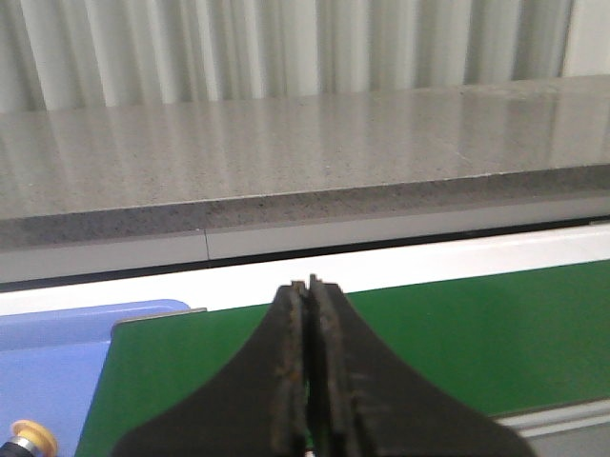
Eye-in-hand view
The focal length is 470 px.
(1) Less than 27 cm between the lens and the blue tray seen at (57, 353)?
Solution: Nope.
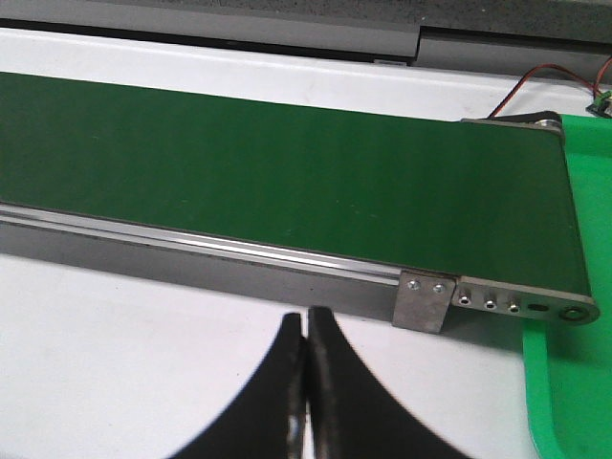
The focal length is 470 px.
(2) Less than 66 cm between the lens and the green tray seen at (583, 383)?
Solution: Yep.
